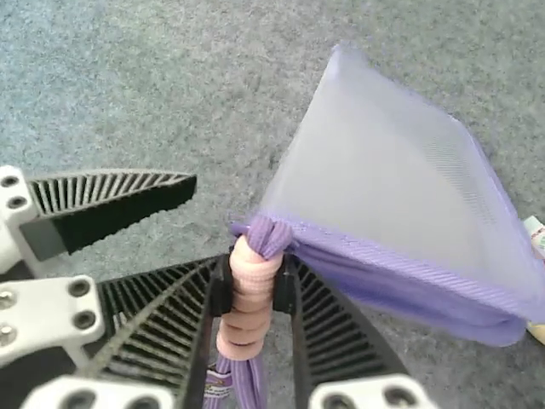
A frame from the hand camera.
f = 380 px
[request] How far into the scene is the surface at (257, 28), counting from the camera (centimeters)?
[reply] 36 centimetres
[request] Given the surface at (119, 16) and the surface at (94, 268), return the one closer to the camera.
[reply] the surface at (94, 268)
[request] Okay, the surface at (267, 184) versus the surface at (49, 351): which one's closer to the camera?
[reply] the surface at (49, 351)
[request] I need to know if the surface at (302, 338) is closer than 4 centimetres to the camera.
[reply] no
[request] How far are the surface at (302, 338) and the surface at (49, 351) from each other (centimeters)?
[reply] 7 centimetres
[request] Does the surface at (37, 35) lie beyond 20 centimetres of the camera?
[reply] yes
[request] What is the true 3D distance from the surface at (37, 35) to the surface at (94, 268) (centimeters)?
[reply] 27 centimetres
